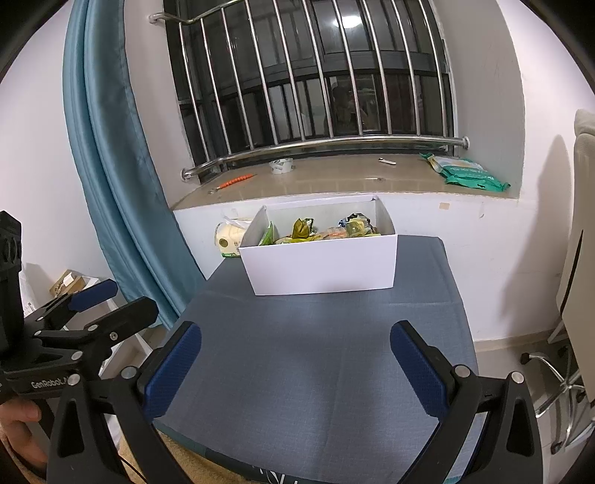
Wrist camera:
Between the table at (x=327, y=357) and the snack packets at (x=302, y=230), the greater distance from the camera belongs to the snack packets.
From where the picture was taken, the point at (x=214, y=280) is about 539 millimetres away.
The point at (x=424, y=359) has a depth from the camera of 73 millimetres.
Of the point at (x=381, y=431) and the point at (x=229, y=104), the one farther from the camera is the point at (x=229, y=104).
